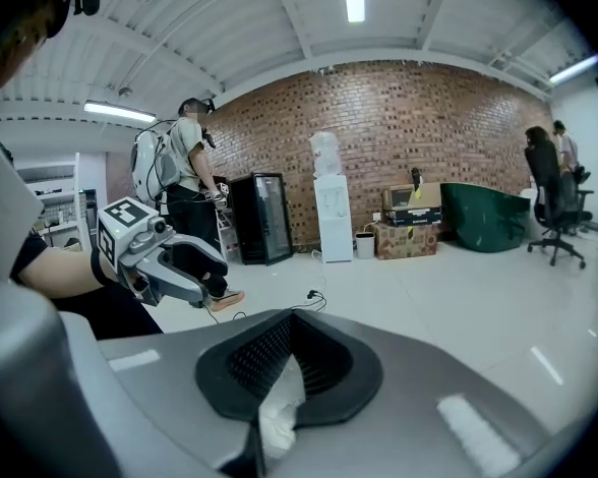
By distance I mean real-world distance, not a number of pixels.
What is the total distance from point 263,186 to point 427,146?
2.060 meters

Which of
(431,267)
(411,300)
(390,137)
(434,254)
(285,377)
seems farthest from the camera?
(390,137)

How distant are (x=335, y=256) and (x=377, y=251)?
1.442 feet

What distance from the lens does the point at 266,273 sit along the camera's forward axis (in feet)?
5.075

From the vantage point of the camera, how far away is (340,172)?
4.773 feet

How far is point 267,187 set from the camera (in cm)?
172.8

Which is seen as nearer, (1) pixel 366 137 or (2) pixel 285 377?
(2) pixel 285 377

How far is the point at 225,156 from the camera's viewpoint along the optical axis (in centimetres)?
201.4

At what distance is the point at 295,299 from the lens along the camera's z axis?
1.025 meters

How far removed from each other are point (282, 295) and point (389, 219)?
4.542 ft

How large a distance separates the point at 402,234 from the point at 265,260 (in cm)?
148.6

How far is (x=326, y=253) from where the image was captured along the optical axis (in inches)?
61.34

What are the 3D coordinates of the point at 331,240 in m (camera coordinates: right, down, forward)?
(0.320, 0.015, 1.516)

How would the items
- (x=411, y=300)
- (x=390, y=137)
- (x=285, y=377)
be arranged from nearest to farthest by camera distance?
(x=285, y=377), (x=411, y=300), (x=390, y=137)

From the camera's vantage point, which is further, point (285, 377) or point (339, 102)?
point (339, 102)

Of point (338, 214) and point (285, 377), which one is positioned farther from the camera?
point (338, 214)

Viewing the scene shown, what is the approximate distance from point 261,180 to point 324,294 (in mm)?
1374

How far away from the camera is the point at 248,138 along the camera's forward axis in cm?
186.7

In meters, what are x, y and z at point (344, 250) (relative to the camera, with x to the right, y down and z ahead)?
(0.455, 0.118, 1.510)

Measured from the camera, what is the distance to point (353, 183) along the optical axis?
1.714 m

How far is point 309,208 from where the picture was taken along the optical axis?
6.278 ft

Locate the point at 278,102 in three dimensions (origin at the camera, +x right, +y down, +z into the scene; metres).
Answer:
(-0.273, -1.856, 1.643)

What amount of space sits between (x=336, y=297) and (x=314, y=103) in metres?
2.191
